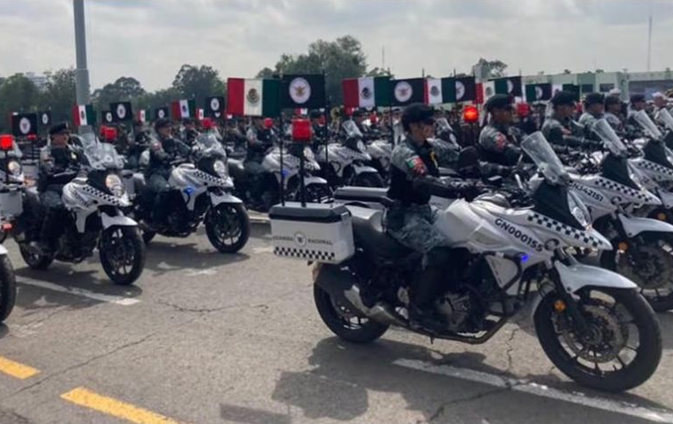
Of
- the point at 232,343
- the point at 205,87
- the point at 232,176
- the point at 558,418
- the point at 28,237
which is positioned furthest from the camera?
the point at 205,87

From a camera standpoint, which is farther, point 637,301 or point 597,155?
point 597,155

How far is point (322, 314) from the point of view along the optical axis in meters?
5.40

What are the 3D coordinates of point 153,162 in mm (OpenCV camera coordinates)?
(-2606, -697, 9680)

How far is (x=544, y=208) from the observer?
432cm

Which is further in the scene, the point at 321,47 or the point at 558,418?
the point at 321,47

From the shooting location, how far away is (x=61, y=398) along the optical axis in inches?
172

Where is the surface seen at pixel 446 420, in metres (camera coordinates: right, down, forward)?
(0.63, 1.20, 3.91)

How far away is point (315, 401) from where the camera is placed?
13.9 feet

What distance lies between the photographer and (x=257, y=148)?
450 inches

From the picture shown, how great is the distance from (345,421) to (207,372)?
1.27 metres

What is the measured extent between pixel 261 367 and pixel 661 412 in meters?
2.57

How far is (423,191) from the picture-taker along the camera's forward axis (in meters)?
4.66

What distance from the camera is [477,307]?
4492 millimetres

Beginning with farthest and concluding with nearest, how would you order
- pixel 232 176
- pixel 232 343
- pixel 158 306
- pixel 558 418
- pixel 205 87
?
pixel 205 87 > pixel 232 176 > pixel 158 306 > pixel 232 343 > pixel 558 418

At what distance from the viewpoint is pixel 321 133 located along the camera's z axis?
13.2 meters

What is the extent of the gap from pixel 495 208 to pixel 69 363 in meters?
3.27

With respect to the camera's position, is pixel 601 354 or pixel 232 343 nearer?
pixel 601 354

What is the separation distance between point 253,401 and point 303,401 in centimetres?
31

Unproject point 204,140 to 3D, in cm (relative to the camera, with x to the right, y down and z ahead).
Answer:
(-184, -100, 949)

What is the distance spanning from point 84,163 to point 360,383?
16.3ft

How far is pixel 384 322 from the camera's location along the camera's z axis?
4.86 meters

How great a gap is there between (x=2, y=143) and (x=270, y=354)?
16.7 feet
